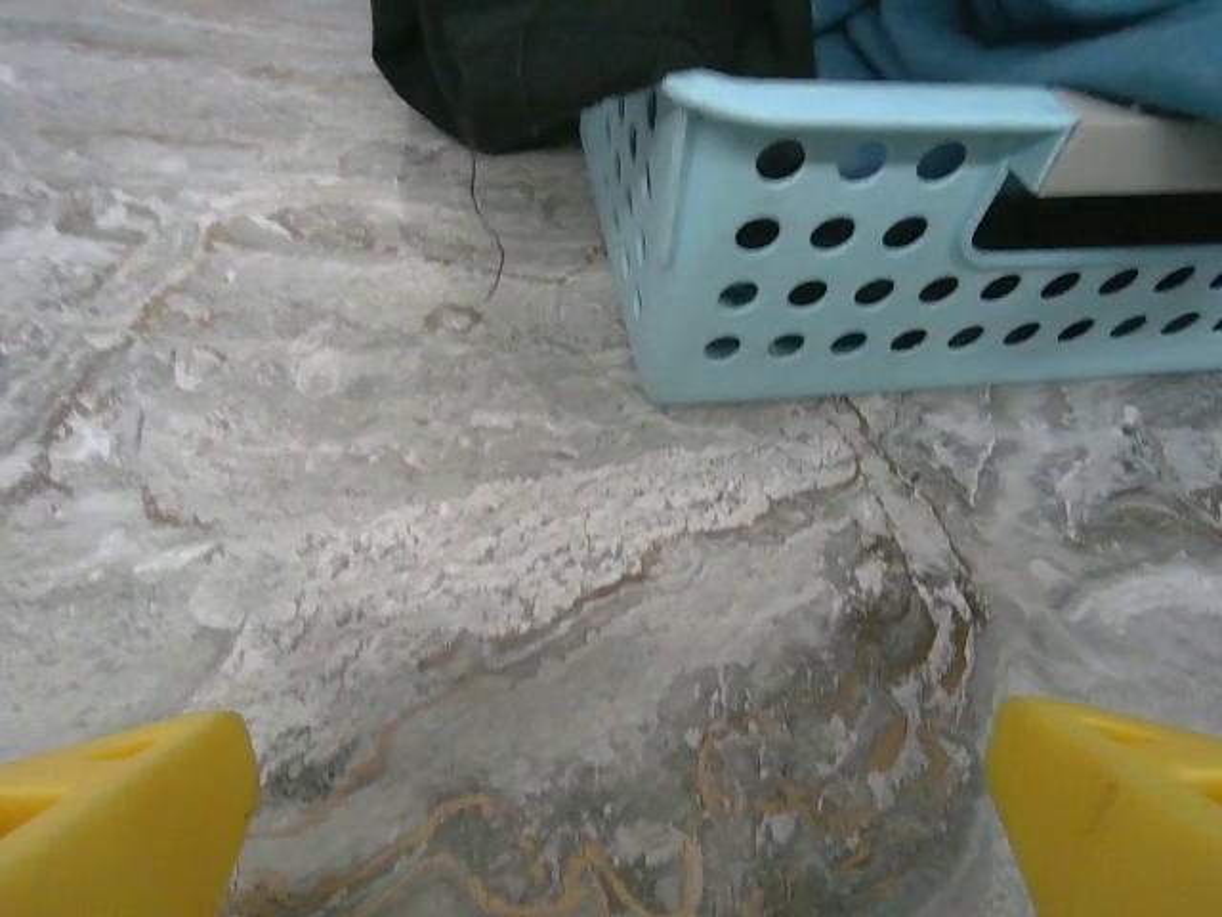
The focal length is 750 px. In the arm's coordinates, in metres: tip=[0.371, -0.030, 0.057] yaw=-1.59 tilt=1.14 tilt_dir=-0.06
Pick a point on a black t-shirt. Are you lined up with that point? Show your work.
Black t-shirt: pixel (575, 58)
Going straight down, the gripper lands at: (601, 825)
Offset right in the image ≈ -0.010 m
Offset up in the image ≈ 0.088 m
Image right, in the arm's axes = (cos(yaw), sin(yaw)) = (cos(-1.59), sin(-1.59)) = (-0.019, -1.000)
Image up, in the arm's axes = (-sin(yaw), cos(yaw)) = (1.000, -0.019)
Move = offset right · image right + offset up · image up = -0.010 · (-0.019, -1.000) + 0.088 · (1.000, -0.019) = (0.088, 0.008) m
Goal = tip + move = (0.371, -0.030) + (0.088, 0.008) = (0.459, -0.022) m
Length of the move = √(0.088² + 0.008²) = 0.088 m
Lined up (within 0.02 m)? 0.088 ≥ 0.02, so no
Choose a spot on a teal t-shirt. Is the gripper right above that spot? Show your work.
Teal t-shirt: pixel (993, 39)
Going straight down, the gripper lands at: (601, 825)
Offset right in the image ≈ 0.064 m
Offset up in the image ≈ 0.107 m
Image right, in the arm's axes = (cos(yaw), sin(yaw)) = (cos(-1.59), sin(-1.59)) = (-0.019, -1.000)
Image up, in the arm's axes = (-sin(yaw), cos(yaw)) = (1.000, -0.019)
Move = offset right · image right + offset up · image up = 0.064 · (-0.019, -1.000) + 0.107 · (1.000, -0.019) = (0.106, -0.066) m
Goal = tip + move = (0.371, -0.030) + (0.106, -0.066) = (0.477, -0.096) m
Length of the move = √(0.106² + (-0.066)²) = 0.125 m
Lined up (within 0.02 m)? 0.125 ≥ 0.02, so no
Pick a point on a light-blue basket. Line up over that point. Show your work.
Light-blue basket: pixel (860, 251)
Going straight down, the gripper lands at: (601, 825)
Offset right in the image ≈ 0.046 m
Offset up in the image ≈ 0.090 m
Image right, in the arm's axes = (cos(yaw), sin(yaw)) = (cos(-1.59), sin(-1.59)) = (-0.019, -1.000)
Image up, in the arm's axes = (-sin(yaw), cos(yaw)) = (1.000, -0.019)
Move = offset right · image right + offset up · image up = 0.046 · (-0.019, -1.000) + 0.090 · (1.000, -0.019) = (0.089, -0.048) m
Goal = tip + move = (0.371, -0.030) + (0.089, -0.048) = (0.460, -0.078) m
Length of the move = √(0.089² + (-0.048)²) = 0.101 m
Lined up to begin with (within 0.02 m)? 0.101 ≥ 0.02, so no
